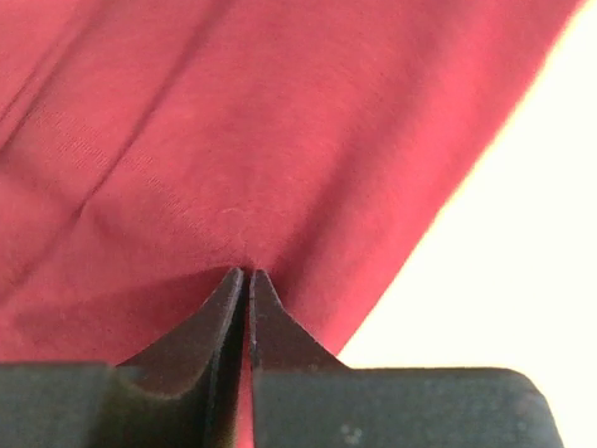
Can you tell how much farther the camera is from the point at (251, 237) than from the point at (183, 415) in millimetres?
94

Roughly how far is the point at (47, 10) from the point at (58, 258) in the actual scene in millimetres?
60

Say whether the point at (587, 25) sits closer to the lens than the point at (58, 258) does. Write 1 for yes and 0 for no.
0

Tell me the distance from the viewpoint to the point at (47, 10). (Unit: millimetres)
108

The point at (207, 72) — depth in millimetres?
125

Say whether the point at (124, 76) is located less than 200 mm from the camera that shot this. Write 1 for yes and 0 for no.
1

